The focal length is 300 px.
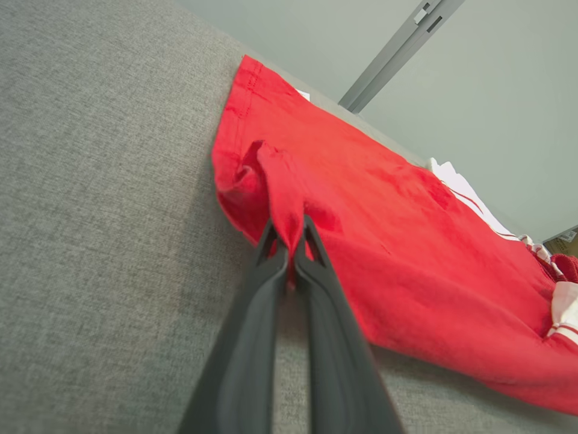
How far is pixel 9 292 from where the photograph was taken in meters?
0.088

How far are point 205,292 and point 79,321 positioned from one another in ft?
0.147

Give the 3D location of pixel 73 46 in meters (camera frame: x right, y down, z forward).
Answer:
(-0.120, -0.095, 0.153)

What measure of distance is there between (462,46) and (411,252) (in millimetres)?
586

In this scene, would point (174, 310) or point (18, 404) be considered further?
point (174, 310)

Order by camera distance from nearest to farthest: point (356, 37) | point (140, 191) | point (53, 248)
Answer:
point (53, 248)
point (140, 191)
point (356, 37)

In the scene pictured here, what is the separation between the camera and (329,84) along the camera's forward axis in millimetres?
636

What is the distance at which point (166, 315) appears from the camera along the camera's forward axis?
111mm

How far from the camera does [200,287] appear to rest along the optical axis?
4.85 inches

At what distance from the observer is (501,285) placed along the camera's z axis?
252mm

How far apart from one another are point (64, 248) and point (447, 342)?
185mm

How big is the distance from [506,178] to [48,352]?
3.344ft

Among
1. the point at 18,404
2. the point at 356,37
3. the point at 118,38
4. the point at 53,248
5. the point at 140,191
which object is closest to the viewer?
the point at 18,404

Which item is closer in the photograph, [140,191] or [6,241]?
[6,241]

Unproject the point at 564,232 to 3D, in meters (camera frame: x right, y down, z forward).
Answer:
(0.953, 0.056, 1.010)

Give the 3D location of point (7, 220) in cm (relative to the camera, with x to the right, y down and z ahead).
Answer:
(-9.8, 0.1, 9.7)

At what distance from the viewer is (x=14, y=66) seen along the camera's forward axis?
0.127 meters

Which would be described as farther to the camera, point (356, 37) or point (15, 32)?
point (356, 37)

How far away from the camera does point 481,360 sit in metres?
0.168

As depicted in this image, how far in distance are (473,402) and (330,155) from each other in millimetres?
186

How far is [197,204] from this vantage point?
0.470ft

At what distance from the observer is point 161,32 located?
8.28 inches

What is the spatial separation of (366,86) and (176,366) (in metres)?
0.675
